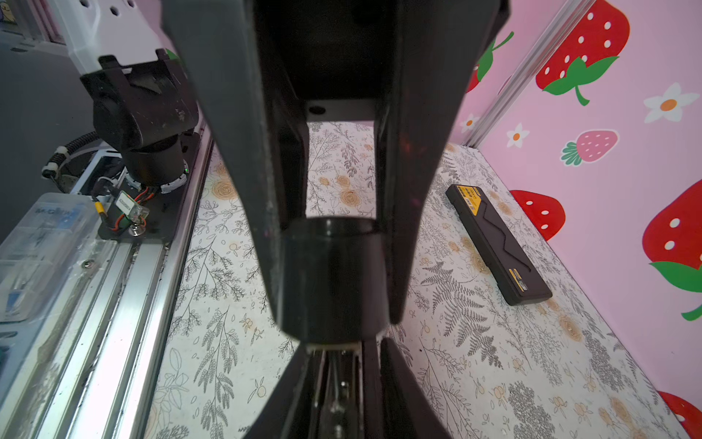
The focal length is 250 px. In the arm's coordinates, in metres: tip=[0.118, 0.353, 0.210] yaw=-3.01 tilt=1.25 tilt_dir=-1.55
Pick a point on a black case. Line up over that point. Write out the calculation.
Black case: pixel (523, 285)
Spot straight below the gripper: (344, 353)
Error right in the picture ≈ 0.370 m
Error up in the picture ≈ 0.173 m
Picture right, in the arm's axes = (cos(yaw), sin(yaw)) = (cos(-3.01), sin(-3.01)) = (-0.991, -0.131)
Picture up, in the arm's axes = (-sin(yaw), cos(yaw)) = (0.131, -0.991)
Move = error right × picture right + error up × picture up = 0.370 × (-0.991, -0.131) + 0.173 × (0.131, -0.991) = (-0.344, -0.220) m
New position = tip + move = (0.118, 0.353) + (-0.344, -0.220) = (-0.226, 0.133) m
Distance to move = √((-0.344)² + (-0.220)²) = 0.408 m
Lined up before moving (within 0.02 m)? 0.408 ≥ 0.02, so no
